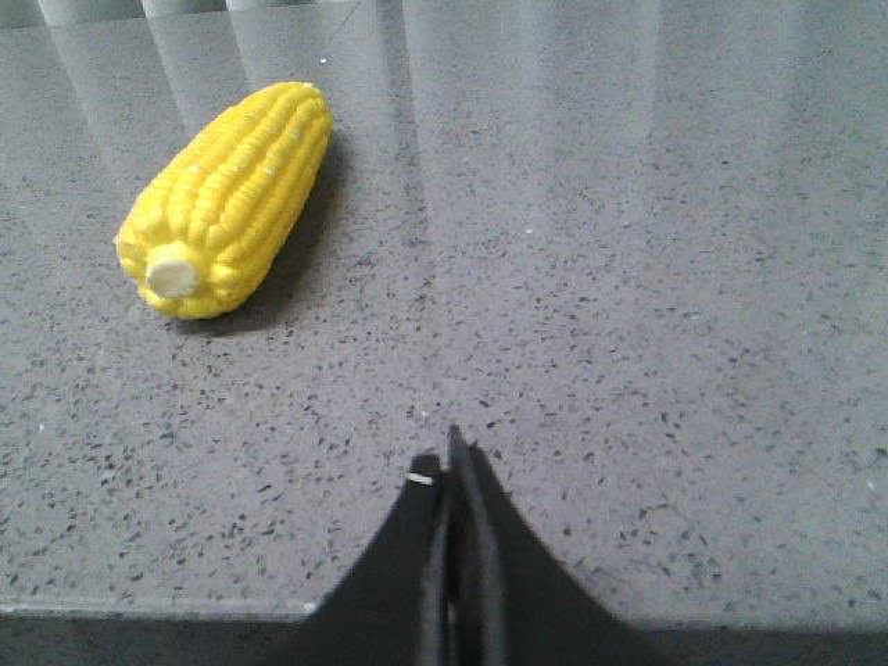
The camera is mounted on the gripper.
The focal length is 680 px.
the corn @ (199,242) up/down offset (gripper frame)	0.7 inches up.
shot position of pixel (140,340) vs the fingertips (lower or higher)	Higher.
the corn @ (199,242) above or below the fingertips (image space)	Above.
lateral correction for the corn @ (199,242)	Left.
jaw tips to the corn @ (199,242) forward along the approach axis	4.3 inches.
